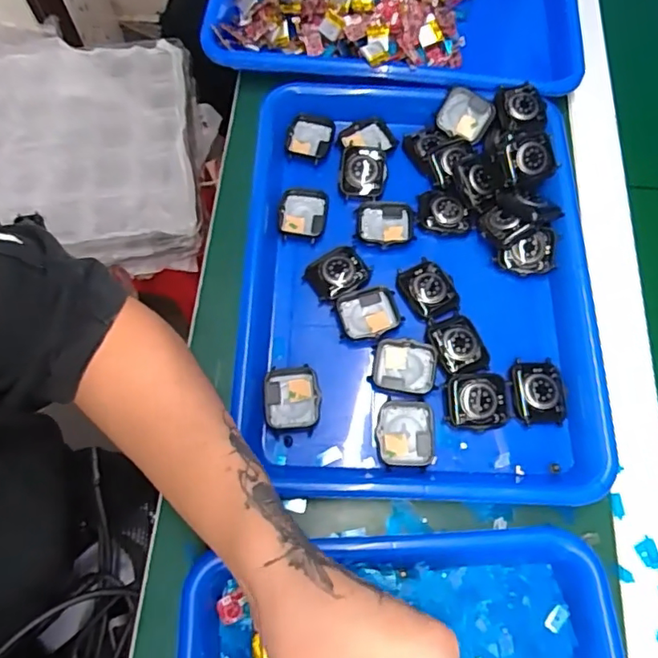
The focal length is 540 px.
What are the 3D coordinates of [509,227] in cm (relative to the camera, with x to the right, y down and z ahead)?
(13.7, -7.7, 41.1)

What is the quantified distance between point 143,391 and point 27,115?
631 millimetres

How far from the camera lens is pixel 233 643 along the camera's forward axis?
32.1 cm

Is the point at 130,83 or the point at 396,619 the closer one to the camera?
the point at 396,619

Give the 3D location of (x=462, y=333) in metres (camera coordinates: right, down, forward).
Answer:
(0.096, 0.003, 0.392)

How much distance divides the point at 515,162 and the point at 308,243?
0.562 feet

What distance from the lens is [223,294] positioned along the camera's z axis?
419mm

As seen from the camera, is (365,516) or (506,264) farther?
(506,264)

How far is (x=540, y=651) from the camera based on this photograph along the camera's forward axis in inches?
12.81

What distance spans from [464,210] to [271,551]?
298 millimetres

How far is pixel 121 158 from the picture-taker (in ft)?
2.428

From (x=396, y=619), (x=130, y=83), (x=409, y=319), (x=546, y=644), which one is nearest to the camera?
(x=396, y=619)

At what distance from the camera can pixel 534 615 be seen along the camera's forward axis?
333 mm

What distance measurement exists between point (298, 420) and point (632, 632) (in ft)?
0.808

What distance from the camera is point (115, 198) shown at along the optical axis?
0.717 metres

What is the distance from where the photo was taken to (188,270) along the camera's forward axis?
30.26 inches

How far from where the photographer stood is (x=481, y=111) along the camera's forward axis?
45.9 cm

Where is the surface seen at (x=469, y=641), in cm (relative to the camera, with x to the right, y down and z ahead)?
(8.5, 18.9, 32.8)

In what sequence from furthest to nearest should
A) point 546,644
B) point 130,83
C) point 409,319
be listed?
point 130,83 → point 409,319 → point 546,644

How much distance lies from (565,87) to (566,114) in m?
0.023

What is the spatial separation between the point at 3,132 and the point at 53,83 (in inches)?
3.91

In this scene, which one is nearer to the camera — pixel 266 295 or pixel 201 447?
pixel 201 447

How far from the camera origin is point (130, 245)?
70.4 centimetres
